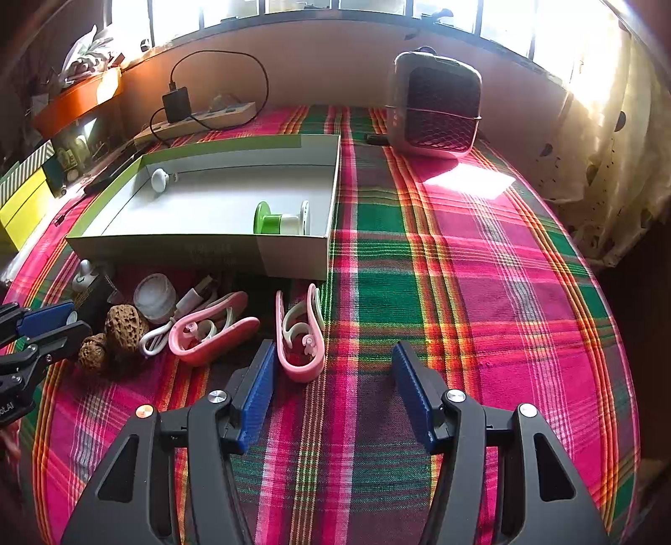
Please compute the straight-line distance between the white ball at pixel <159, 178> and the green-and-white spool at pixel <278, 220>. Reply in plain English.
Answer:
A straight line from the white ball at pixel <159, 178> to the green-and-white spool at pixel <278, 220> would be 17 centimetres long.
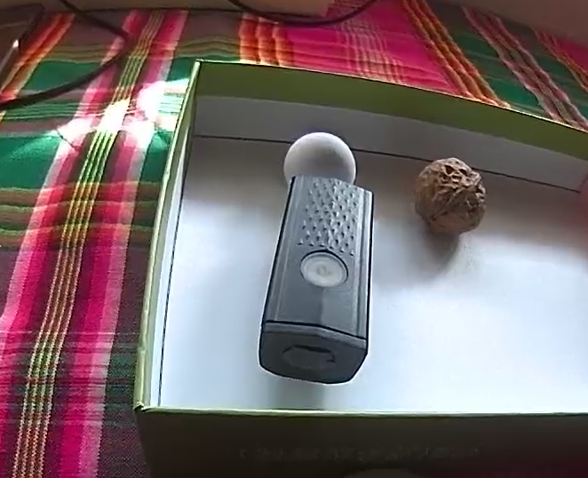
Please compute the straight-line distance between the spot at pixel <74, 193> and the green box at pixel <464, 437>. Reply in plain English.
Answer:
A straight line from the spot at pixel <74, 193> to the green box at pixel <464, 437> would be 16 centimetres long.
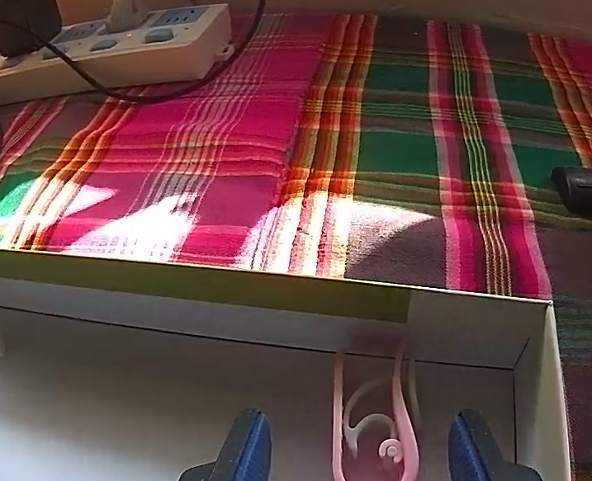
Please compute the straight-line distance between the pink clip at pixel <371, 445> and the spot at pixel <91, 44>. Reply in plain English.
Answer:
A straight line from the pink clip at pixel <371, 445> to the spot at pixel <91, 44> would be 31 centimetres long.
